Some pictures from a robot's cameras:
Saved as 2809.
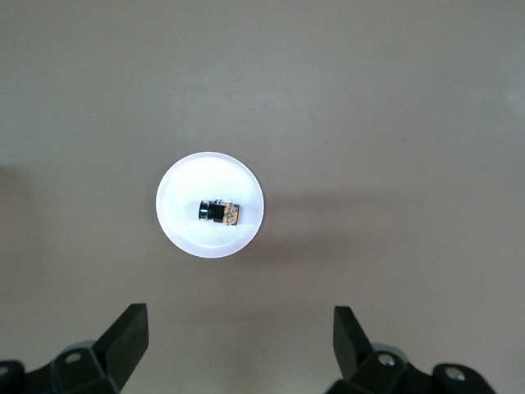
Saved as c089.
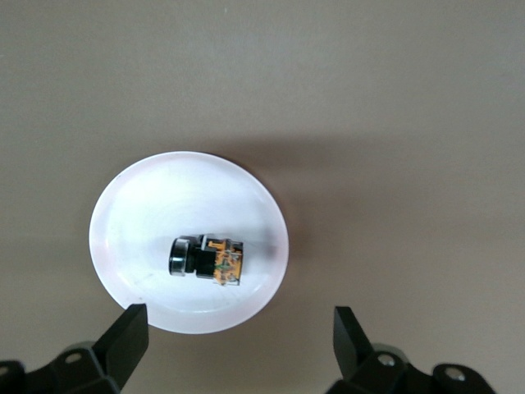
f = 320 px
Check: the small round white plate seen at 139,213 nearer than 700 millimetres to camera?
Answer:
Yes
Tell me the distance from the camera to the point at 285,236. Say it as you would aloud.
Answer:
Two hundred ninety-eight millimetres
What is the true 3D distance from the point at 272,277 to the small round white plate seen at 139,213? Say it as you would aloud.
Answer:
One hundred forty-three millimetres
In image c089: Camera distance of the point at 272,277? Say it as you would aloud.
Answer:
Three hundred thirteen millimetres
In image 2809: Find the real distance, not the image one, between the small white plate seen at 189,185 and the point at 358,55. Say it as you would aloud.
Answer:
Three hundred sixty-two millimetres
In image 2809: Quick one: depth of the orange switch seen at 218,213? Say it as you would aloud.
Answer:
Five hundred thirty-eight millimetres
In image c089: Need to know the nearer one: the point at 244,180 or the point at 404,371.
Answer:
The point at 404,371
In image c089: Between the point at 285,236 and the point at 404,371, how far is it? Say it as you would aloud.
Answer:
Two hundred one millimetres
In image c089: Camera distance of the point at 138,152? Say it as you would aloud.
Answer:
Two hundred ninety-two millimetres
